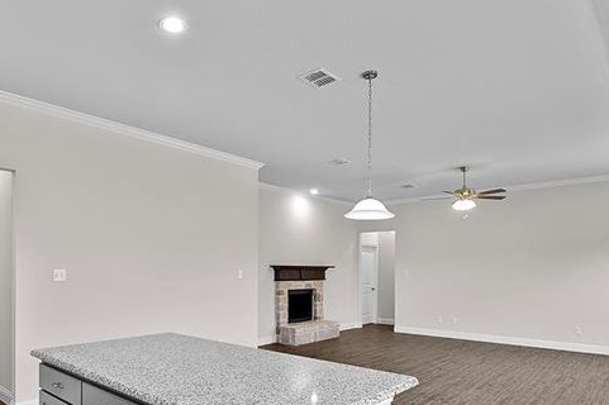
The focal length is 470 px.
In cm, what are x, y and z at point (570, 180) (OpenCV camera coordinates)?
(418, -29, 796)

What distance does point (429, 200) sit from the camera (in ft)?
31.0

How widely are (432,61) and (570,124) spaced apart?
2251 millimetres

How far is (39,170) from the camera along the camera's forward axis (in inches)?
160

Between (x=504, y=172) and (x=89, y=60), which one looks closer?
(x=89, y=60)

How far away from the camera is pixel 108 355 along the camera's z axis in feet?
7.52

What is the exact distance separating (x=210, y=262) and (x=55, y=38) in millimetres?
3268

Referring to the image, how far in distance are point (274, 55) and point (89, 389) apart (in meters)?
2.37

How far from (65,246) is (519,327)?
735 centimetres

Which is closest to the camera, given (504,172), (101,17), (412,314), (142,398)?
(142,398)

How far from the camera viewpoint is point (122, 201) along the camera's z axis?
186 inches

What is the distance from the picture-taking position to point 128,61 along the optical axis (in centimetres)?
332

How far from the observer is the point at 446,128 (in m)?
4.99

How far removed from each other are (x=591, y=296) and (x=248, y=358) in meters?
7.14

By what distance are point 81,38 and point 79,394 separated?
2191mm

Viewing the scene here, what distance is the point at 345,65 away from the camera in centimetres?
346

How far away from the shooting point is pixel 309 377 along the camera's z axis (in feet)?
6.36

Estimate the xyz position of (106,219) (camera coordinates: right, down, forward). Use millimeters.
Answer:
(-2014, 188, 4563)

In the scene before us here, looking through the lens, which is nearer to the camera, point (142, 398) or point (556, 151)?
point (142, 398)

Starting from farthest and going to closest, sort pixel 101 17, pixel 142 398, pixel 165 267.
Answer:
pixel 165 267
pixel 101 17
pixel 142 398

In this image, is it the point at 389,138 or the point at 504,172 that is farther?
the point at 504,172

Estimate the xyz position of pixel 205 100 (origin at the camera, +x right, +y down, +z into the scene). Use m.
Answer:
(-0.88, -0.86, 4.11)

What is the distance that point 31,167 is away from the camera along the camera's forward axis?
4.02 metres
